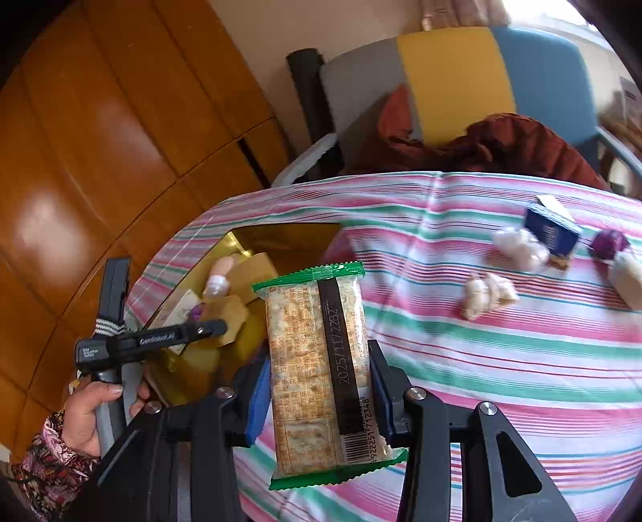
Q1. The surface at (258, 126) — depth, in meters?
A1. 1.173 meters

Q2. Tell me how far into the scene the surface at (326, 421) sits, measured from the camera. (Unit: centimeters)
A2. 8.9 centimeters

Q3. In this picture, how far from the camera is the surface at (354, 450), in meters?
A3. 0.082 meters

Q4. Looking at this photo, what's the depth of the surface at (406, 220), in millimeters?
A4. 322 millimeters

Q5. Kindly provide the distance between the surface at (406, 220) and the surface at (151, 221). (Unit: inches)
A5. 37.4 inches

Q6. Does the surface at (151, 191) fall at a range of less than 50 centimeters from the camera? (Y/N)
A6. N

